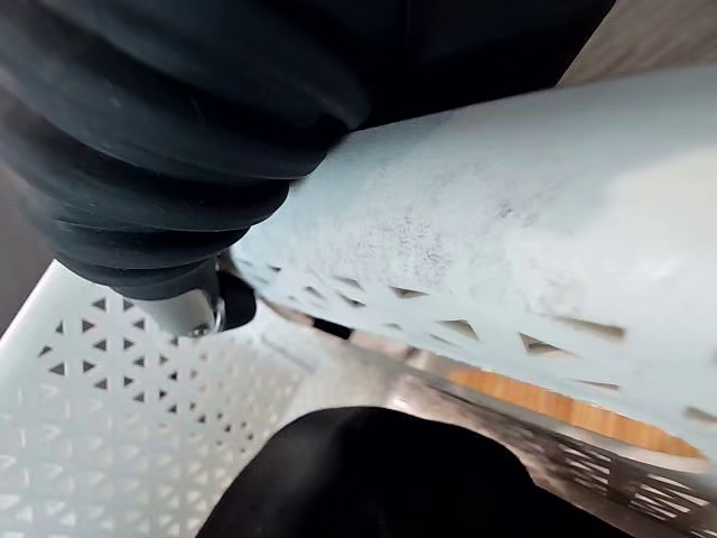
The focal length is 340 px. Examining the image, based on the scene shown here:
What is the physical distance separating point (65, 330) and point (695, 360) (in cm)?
19.5

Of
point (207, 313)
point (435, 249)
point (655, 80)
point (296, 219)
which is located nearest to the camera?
point (655, 80)

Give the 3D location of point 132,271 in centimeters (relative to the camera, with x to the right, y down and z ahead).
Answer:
(-5.0, -0.3, 7.8)

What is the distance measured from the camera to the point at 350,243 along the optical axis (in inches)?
2.89

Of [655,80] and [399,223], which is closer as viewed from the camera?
[655,80]

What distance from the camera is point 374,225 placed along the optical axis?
2.63 inches

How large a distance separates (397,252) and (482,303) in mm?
19

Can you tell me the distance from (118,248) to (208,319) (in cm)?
6.1

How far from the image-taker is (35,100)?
0.039m

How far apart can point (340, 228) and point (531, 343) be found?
0.046m

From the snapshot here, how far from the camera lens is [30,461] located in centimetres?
14.1

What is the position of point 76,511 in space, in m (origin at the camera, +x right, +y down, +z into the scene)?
(-0.131, 0.109, 0.158)

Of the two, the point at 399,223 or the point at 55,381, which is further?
the point at 55,381

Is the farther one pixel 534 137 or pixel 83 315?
pixel 83 315

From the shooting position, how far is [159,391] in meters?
0.177

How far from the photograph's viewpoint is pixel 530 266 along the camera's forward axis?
0.051m

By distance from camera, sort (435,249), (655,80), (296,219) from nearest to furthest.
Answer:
(655,80)
(435,249)
(296,219)

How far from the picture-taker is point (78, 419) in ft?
0.503

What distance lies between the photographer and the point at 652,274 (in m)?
0.042

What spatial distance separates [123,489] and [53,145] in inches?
7.67

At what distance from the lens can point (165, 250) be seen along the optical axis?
6.8cm

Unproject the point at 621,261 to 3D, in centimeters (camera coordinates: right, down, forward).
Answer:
(3.5, -0.3, 4.4)

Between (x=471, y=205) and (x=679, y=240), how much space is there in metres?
0.025
